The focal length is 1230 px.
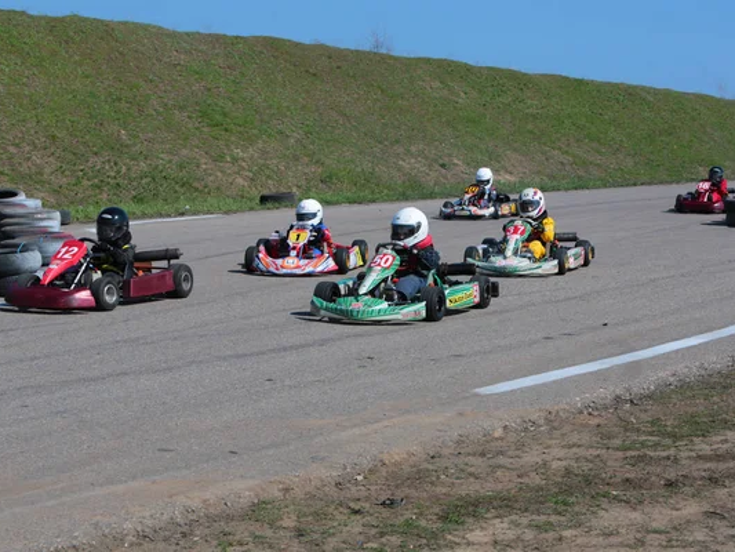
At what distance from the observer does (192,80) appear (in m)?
43.3

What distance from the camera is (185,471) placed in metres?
6.08

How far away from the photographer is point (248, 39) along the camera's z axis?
2029 inches

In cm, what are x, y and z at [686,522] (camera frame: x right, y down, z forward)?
(134, 103, 516)

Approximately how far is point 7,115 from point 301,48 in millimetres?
20739

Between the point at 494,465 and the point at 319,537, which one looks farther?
the point at 494,465

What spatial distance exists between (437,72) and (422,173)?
16018 millimetres

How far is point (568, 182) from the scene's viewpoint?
3999 cm

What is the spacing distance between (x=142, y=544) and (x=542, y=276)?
10035 mm

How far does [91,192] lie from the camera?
31.3 metres

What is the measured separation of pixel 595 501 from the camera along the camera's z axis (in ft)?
18.0

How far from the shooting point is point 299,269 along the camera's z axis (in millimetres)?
14549

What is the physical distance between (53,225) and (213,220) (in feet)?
23.4

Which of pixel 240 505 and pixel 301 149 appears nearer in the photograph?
pixel 240 505

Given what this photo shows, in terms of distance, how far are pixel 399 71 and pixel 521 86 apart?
25.9 ft

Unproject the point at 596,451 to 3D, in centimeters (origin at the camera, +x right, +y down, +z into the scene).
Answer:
(120, 92, 646)

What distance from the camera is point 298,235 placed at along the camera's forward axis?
14917mm

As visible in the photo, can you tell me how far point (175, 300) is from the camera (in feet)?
42.1

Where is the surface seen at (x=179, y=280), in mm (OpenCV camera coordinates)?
(-1949, 50, 12821)

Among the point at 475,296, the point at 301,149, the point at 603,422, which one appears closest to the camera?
the point at 603,422

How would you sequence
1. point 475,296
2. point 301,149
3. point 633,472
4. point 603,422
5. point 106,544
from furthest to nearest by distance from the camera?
1. point 301,149
2. point 475,296
3. point 603,422
4. point 633,472
5. point 106,544

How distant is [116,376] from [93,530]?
3.51 meters
